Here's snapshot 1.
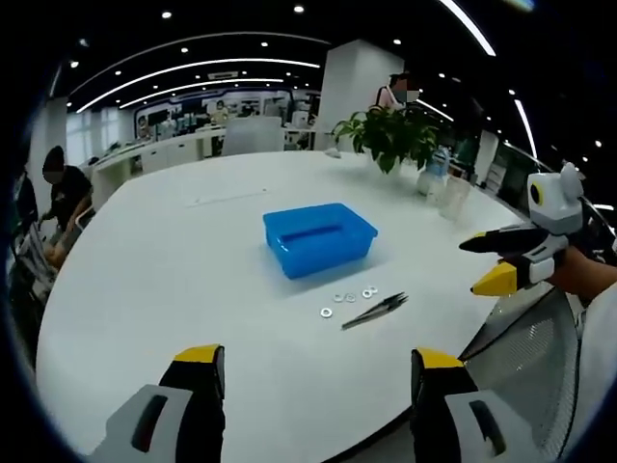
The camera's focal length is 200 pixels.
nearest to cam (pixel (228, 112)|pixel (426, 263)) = pixel (426, 263)
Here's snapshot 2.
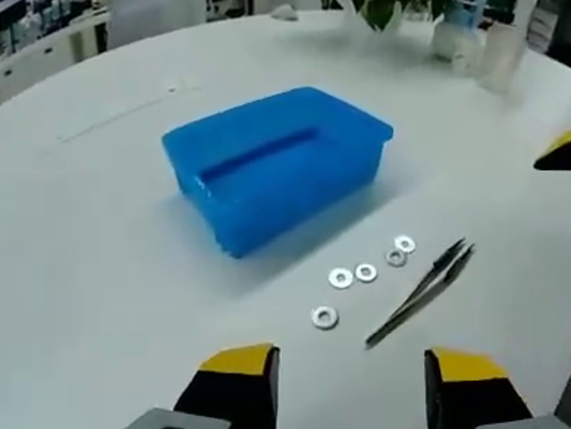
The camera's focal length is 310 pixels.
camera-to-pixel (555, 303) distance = 16.9cm
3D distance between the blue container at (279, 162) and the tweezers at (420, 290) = 18.1cm
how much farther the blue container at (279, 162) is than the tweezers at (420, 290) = 11.1cm
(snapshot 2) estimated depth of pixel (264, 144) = 31.7cm
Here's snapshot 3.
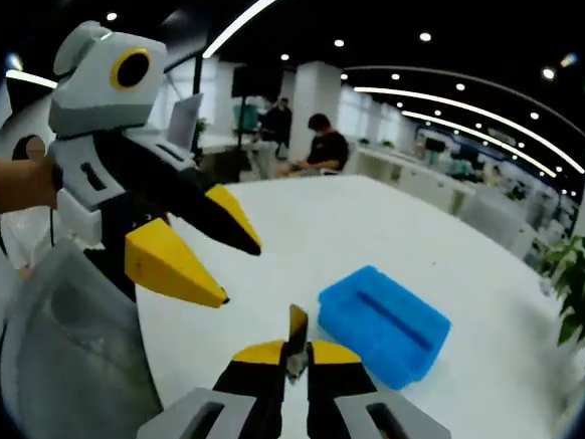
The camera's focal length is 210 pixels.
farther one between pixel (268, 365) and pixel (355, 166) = pixel (355, 166)
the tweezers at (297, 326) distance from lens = 8.8cm
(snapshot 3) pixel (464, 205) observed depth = 234.2cm
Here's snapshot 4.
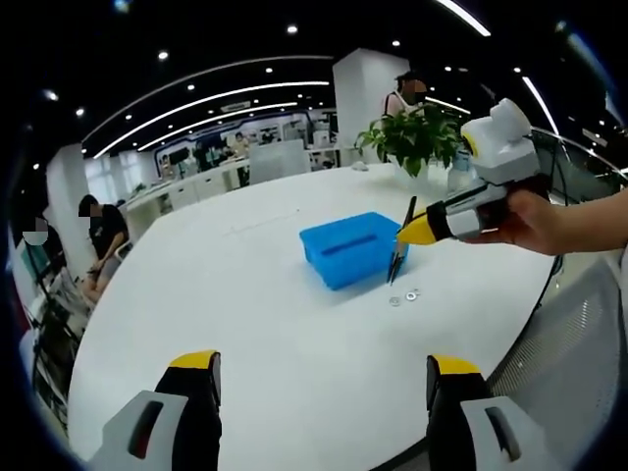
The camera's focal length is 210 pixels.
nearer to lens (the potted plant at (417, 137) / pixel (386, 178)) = the potted plant at (417, 137)
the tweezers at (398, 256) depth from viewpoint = 24.5cm
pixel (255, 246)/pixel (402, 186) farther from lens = pixel (402, 186)
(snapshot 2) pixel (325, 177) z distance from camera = 23.3cm
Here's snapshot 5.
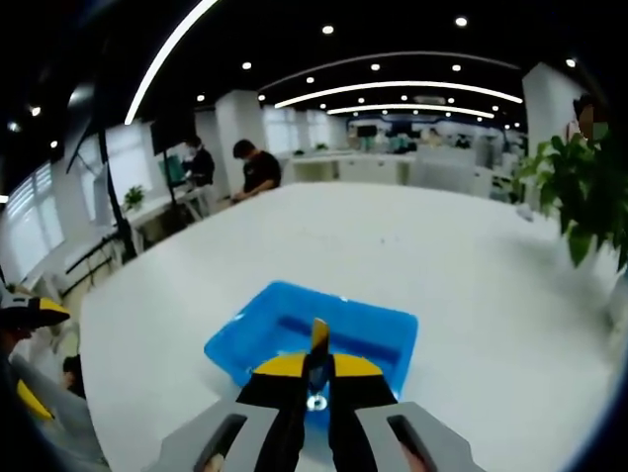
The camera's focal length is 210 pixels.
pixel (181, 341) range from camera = 22.5cm
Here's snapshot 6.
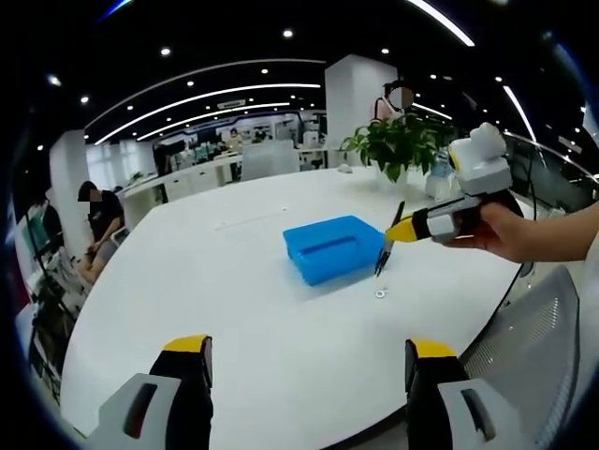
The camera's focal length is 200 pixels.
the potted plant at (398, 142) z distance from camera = 58.6cm
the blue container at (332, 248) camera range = 42.3cm
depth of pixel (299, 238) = 40.6cm
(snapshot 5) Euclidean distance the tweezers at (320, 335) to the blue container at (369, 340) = 14.3cm
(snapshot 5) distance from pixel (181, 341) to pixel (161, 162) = 190.7cm
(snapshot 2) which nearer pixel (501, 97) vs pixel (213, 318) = pixel (213, 318)
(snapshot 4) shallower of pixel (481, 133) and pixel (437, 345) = pixel (481, 133)
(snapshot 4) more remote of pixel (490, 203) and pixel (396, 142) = pixel (396, 142)
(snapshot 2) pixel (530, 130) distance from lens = 36.8cm
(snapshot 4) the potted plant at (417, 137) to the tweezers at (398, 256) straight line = 54.9cm
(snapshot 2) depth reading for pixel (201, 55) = 59.7cm
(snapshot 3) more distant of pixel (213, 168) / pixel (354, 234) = pixel (213, 168)
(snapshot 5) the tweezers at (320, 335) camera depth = 8.4cm
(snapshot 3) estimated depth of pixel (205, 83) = 326.5cm
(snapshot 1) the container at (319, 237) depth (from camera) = 39.9cm
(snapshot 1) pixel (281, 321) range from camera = 24.7cm
